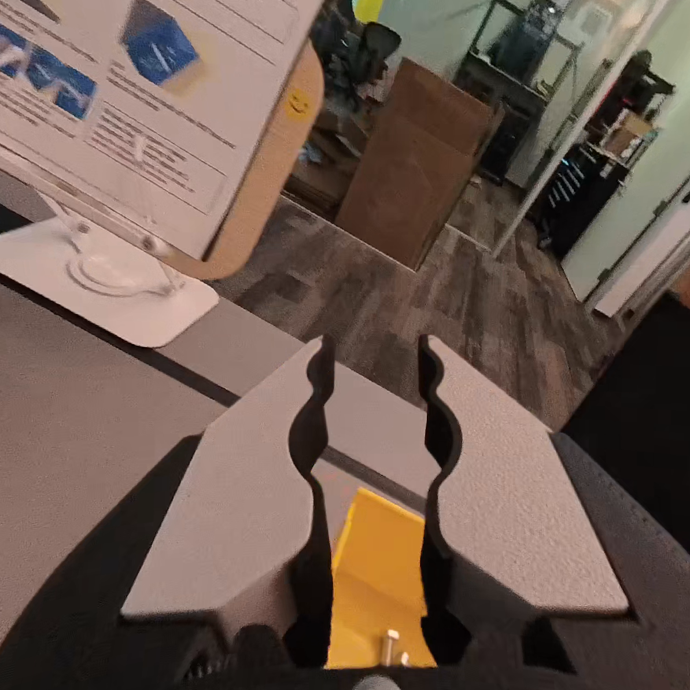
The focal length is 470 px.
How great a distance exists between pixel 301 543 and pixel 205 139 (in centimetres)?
44.6

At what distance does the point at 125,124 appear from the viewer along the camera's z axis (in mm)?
453

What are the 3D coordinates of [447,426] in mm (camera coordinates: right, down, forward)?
(23, 18, 96)

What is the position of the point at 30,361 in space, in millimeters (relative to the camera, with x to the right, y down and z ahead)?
(-295, 21, 474)

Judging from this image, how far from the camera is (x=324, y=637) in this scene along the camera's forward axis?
0.36 metres

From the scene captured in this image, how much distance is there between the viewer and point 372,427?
0.60 metres

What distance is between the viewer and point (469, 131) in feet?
8.15

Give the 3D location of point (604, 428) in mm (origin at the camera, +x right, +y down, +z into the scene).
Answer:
(448, 147, 748)

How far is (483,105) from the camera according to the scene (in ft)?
7.94

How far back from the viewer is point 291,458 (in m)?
0.09

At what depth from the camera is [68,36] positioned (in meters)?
0.45

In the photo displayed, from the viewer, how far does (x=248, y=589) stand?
0.06 metres

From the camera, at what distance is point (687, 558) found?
6.3 centimetres
